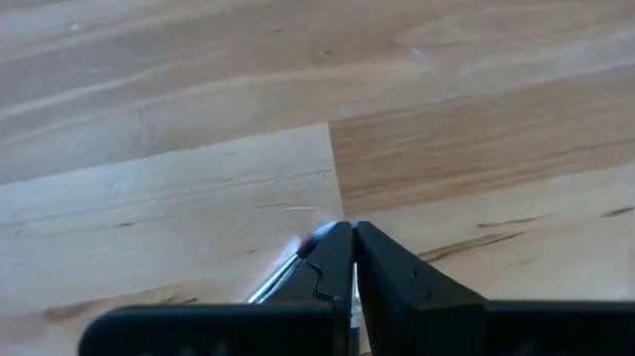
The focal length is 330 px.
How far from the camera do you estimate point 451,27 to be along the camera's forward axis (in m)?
0.091

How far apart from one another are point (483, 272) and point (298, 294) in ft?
0.266

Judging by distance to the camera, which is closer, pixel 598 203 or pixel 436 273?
pixel 436 273

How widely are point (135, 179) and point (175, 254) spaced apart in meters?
0.026

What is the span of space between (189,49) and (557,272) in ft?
0.460

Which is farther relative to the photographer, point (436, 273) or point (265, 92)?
point (265, 92)

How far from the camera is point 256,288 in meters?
0.108

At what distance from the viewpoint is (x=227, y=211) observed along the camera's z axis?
101 mm

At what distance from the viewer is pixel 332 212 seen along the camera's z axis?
10.3cm

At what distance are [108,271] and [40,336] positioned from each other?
33 mm

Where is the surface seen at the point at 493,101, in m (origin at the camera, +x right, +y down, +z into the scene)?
(0.053, -0.023, 0.097)

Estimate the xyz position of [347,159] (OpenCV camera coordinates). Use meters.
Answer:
(0.009, -0.006, 0.099)

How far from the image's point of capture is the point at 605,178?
10.6cm

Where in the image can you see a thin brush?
(284, 270)

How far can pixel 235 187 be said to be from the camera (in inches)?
3.90

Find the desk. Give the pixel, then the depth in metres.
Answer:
(198, 197), 0.099 metres

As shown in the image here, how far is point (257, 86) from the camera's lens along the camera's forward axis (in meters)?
0.092

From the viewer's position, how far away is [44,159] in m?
0.094
